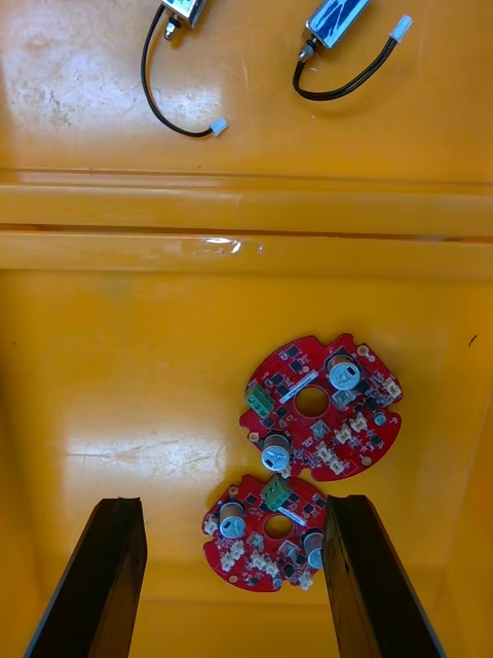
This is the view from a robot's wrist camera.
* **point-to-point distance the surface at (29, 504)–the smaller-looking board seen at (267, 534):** 168 millimetres
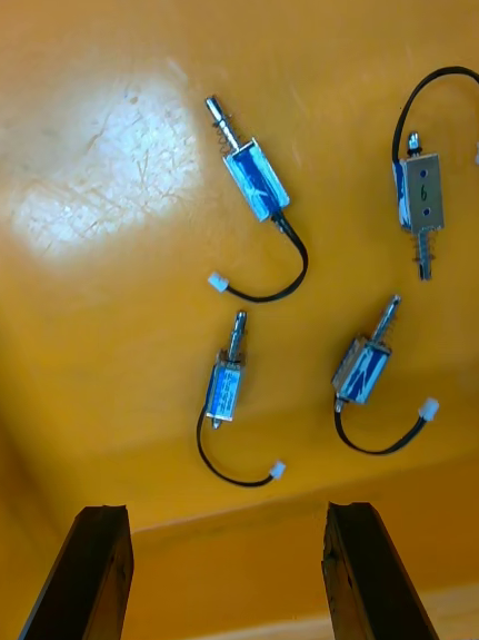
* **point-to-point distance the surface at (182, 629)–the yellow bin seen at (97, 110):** 226 millimetres
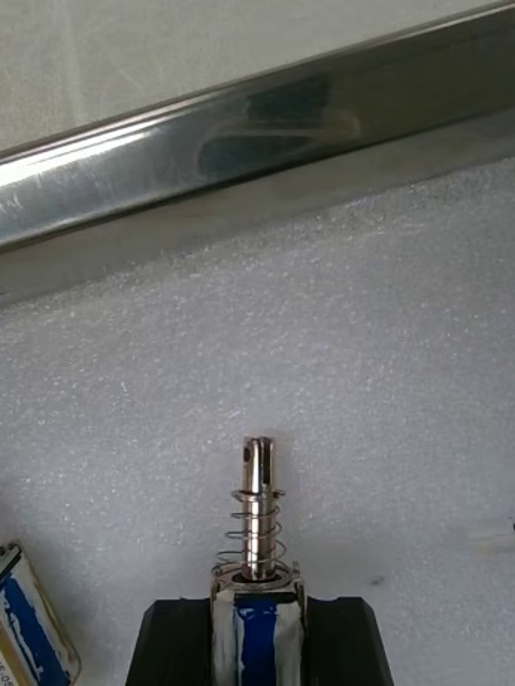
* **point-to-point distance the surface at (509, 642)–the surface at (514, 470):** 36 millimetres
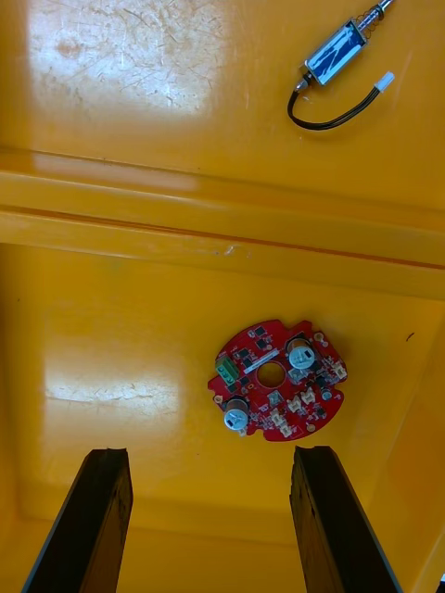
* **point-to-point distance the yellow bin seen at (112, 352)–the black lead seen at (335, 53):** 225 millimetres
